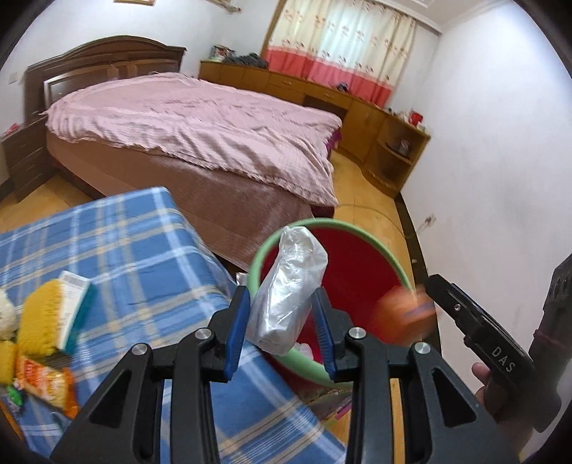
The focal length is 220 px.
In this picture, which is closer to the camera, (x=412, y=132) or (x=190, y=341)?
(x=190, y=341)

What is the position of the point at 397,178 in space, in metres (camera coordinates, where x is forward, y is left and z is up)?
(2.115, -1.242, 0.634)

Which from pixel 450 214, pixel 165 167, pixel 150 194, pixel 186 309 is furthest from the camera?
pixel 450 214

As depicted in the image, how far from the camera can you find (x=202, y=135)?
2.232 feet

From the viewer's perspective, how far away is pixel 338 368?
0.215ft

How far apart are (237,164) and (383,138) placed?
2.12 metres

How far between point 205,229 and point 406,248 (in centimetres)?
144.6

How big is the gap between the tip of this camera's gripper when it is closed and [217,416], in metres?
0.13

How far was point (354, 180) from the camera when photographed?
84.56 inches

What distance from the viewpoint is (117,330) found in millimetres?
159

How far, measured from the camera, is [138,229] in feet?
0.85

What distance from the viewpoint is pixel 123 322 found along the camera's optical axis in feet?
0.55

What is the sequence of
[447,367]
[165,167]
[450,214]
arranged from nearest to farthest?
[447,367] → [165,167] → [450,214]

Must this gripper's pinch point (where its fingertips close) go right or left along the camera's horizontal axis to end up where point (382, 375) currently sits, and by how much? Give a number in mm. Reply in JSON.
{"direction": "right", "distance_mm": 32}

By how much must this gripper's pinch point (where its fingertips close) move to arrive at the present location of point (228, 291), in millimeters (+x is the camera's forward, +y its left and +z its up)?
(174, 78, -46)

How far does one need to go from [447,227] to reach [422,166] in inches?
35.44

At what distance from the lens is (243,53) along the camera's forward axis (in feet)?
8.09

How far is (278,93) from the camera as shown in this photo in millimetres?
2464

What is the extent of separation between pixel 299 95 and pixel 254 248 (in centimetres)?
254.4

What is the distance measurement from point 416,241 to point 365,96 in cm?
218.5

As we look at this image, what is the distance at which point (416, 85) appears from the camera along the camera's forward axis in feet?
6.67

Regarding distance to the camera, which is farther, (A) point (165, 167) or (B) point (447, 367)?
(A) point (165, 167)

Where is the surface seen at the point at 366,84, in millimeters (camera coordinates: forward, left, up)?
(2304, -1128, 2071)

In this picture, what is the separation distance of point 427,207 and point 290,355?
1.70m

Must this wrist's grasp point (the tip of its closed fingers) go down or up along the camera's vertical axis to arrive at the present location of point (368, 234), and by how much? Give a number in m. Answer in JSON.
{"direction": "up", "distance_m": 0.037}

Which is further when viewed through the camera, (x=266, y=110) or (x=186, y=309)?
(x=266, y=110)

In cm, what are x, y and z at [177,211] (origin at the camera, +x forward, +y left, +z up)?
(31.4, 16.5, 3.8)
